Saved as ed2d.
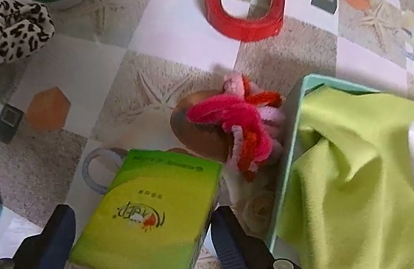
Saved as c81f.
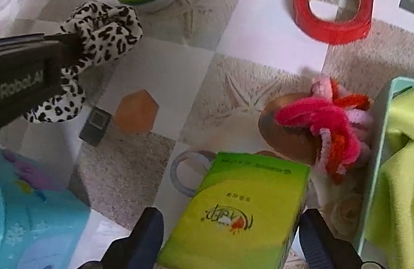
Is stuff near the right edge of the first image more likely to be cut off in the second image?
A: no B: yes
B
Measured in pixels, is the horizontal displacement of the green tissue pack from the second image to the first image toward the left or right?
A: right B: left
B
